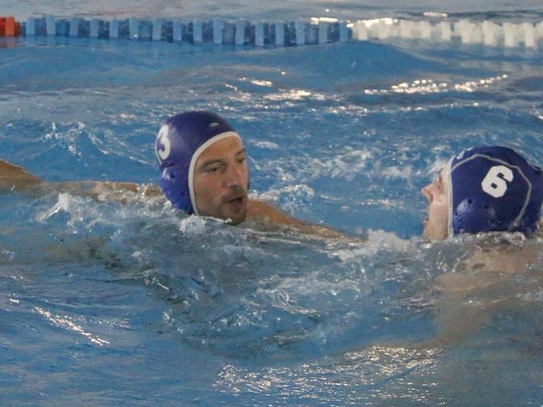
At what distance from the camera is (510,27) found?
1444 centimetres

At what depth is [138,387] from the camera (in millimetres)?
5567

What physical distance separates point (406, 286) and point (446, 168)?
0.38 m

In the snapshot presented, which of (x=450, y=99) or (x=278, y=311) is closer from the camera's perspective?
(x=278, y=311)

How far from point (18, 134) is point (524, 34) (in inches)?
194

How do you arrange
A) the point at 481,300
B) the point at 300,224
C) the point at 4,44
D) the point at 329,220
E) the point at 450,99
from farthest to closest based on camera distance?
the point at 4,44 → the point at 450,99 → the point at 329,220 → the point at 300,224 → the point at 481,300

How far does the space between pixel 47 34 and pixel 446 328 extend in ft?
28.9

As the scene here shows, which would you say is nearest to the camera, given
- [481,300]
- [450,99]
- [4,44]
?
[481,300]

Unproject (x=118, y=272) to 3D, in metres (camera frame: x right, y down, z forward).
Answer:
(-0.49, 0.22, 6.92)

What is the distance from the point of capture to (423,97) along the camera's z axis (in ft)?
38.5

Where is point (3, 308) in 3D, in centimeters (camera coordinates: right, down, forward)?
(-80, 31, 643)

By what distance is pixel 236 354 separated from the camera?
590 cm

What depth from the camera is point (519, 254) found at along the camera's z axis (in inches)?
251

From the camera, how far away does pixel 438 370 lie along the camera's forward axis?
561cm

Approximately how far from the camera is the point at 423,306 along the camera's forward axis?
639 cm

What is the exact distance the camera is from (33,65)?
12.9 metres

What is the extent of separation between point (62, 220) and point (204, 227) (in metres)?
0.93

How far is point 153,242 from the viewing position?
7.08 m

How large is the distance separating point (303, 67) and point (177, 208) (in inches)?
230

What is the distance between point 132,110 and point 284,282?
15.1 feet

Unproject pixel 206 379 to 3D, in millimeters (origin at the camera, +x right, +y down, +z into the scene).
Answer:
(-169, 456, 5619)

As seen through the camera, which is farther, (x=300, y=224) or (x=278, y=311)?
(x=300, y=224)
